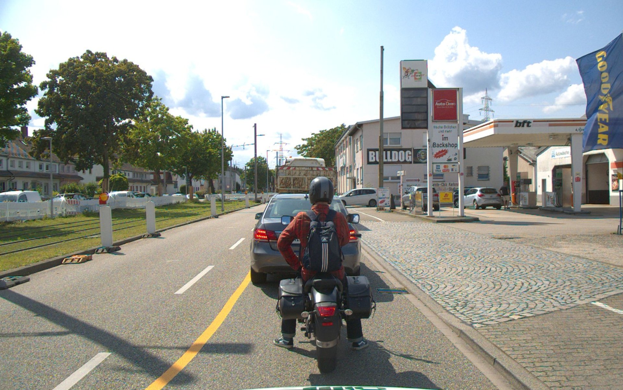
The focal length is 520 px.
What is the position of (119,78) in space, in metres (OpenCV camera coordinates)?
(-14.75, -8.09, 39.30)

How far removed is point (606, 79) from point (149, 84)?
110ft

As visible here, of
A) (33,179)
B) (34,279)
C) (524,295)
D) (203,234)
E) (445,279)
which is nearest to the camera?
(524,295)

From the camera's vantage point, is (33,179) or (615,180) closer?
(615,180)

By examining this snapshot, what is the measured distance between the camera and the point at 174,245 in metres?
15.2

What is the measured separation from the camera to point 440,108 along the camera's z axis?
25.6 m

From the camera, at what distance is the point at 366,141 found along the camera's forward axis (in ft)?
163

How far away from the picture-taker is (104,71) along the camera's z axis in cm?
3884

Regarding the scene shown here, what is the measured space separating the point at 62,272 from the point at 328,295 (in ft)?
27.2

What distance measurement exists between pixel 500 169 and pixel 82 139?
44167 mm

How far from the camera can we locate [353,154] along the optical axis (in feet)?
195

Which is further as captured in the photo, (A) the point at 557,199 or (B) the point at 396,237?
(A) the point at 557,199

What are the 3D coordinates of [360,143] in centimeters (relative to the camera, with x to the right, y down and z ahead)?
(440, -460, 5278)

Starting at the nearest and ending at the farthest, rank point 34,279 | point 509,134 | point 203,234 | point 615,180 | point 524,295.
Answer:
point 524,295 < point 34,279 < point 203,234 < point 509,134 < point 615,180

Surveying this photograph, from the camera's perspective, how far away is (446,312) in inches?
264

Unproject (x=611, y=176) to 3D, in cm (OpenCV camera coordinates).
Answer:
(2150, -104, 3826)

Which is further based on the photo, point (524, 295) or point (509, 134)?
point (509, 134)

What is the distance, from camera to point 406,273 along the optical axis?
32.0 feet

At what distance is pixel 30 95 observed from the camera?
2528 centimetres

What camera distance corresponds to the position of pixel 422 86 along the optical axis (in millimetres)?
25474

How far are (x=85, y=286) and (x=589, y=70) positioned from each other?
632 inches

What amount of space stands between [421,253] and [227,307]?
6.65m

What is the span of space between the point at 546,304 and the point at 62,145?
38.6m
